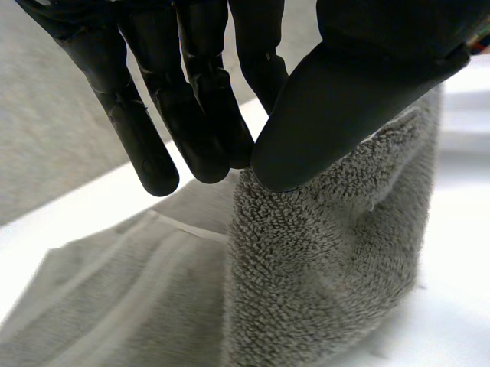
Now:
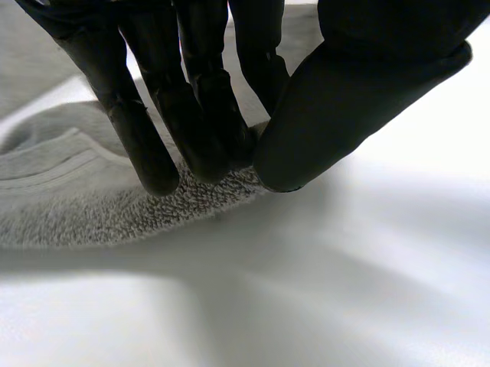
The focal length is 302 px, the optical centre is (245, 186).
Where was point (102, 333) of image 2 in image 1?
out of view
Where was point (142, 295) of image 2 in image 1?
out of view
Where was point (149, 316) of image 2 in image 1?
out of view
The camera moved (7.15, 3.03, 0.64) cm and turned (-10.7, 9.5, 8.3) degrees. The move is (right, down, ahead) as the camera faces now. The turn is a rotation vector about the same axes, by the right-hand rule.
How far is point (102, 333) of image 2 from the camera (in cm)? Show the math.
Same point in image 1: out of view, so can't triangulate
Depth ≈ 27.7 cm
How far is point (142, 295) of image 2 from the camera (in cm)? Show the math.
Same point in image 1: out of view, so can't triangulate
Depth ≈ 29.9 cm
